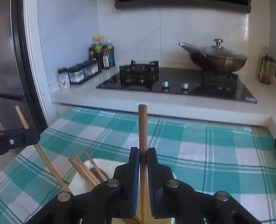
Between the spot at <222, 127> and the spot at <71, 93>, what's the distance, in m? Number only.
0.691
Find the distance between the spot at <96, 13> and the camera. In m, please. Number only.
1.028
camera to the spot at <222, 127> longer than camera to the spot at <55, 72>? Answer yes or no.
no
